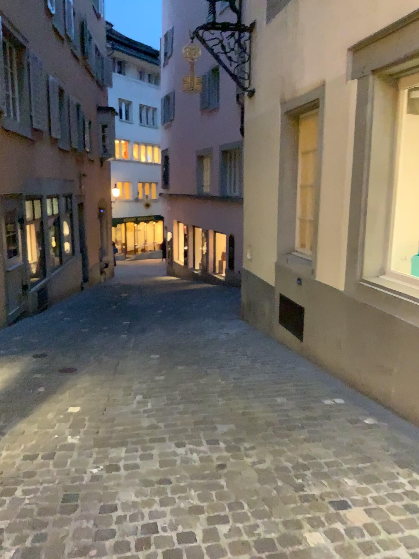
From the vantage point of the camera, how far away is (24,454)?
283cm

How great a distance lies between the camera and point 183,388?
4125 millimetres

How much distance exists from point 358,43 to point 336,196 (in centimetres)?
127

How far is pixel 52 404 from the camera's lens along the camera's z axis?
3.69 meters

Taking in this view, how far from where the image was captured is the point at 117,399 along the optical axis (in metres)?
3.83

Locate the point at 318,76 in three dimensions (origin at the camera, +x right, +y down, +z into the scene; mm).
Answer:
(1088, -1946, 4602)

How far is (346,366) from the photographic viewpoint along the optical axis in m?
4.16

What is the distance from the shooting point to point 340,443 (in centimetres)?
294

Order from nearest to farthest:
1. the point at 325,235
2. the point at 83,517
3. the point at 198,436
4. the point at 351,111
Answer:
the point at 83,517 < the point at 198,436 < the point at 351,111 < the point at 325,235

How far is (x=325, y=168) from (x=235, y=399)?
7.71ft

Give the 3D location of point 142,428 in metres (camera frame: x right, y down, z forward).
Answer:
(-0.47, 1.08, 3.25)

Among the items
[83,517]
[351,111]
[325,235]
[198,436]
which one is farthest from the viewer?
[325,235]

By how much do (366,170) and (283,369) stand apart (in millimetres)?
2060

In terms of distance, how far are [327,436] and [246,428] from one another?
0.55 m

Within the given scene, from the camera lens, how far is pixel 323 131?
4543mm

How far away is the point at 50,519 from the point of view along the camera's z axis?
2.21 meters

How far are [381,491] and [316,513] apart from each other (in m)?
0.41

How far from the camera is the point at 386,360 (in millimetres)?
3568

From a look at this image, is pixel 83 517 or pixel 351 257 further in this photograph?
pixel 351 257

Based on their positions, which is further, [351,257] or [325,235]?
[325,235]

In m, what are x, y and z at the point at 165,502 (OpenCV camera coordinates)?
(-0.21, 1.15, 2.33)

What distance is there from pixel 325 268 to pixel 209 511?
2.86m
